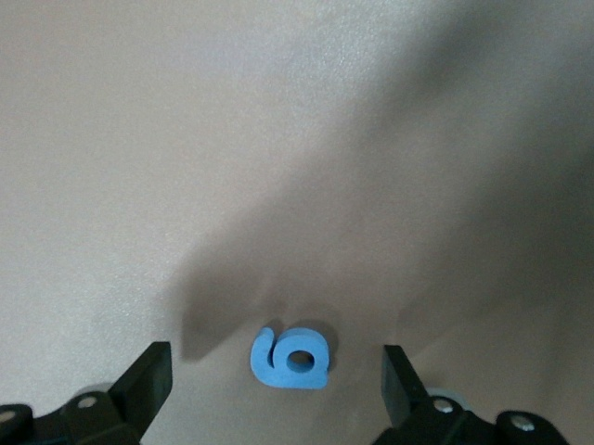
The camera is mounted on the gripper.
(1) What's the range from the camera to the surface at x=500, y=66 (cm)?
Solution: ~14.4 cm.
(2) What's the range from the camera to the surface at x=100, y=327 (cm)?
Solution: ~15.6 cm.
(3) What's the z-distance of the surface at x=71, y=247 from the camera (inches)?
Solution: ~6.0 in.
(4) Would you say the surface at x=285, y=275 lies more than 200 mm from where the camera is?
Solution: No.
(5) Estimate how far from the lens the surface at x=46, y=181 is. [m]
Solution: ~0.149 m.
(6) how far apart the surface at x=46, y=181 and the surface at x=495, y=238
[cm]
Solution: ~19.0 cm.
